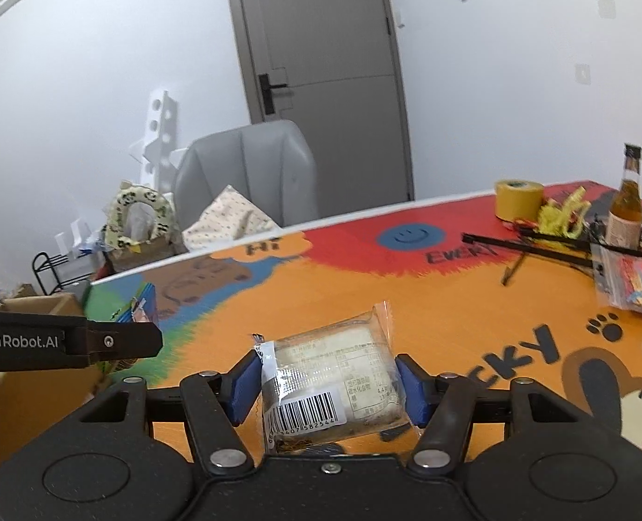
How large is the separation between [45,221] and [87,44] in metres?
1.172

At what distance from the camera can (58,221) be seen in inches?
70.78

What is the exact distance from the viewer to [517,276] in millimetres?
340

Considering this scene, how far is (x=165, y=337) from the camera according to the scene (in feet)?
1.159

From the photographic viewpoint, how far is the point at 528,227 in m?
0.404

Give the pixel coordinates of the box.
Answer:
(37,308)

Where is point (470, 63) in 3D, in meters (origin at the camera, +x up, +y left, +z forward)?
(0.753, -0.553, 1.072)

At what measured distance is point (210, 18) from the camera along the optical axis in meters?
1.502

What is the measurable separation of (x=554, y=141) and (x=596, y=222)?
56.3cm

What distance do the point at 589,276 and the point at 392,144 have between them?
1.802 metres

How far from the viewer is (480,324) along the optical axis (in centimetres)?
28.6

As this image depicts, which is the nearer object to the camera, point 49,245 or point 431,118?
point 431,118

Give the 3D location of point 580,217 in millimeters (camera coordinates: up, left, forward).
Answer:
(62, -343, 364)

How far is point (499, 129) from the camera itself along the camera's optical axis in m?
1.033

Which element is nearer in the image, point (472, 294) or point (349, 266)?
point (472, 294)

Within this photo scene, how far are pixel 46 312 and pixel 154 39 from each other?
6.236 ft

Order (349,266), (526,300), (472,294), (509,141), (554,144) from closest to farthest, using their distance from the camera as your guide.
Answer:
(526,300) → (472,294) → (349,266) → (554,144) → (509,141)

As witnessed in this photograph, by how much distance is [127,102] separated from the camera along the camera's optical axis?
63.40 inches

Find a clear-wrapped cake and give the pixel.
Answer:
(331,382)
